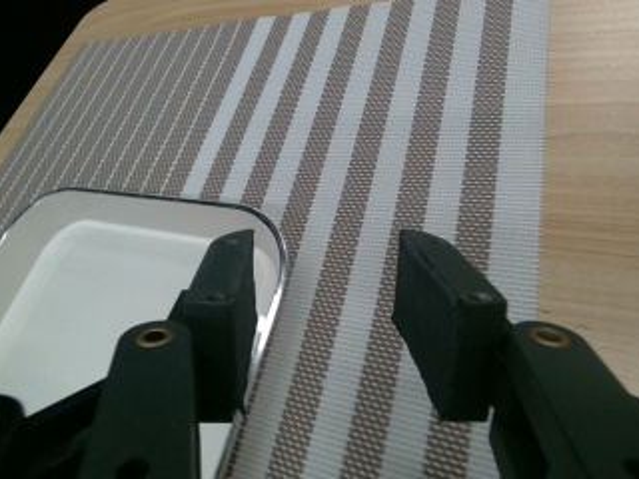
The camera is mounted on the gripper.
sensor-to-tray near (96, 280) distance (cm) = 19.0
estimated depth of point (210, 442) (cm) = 14.2
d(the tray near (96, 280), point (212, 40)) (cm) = 15.7
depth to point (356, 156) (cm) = 18.3
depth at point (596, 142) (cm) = 15.7
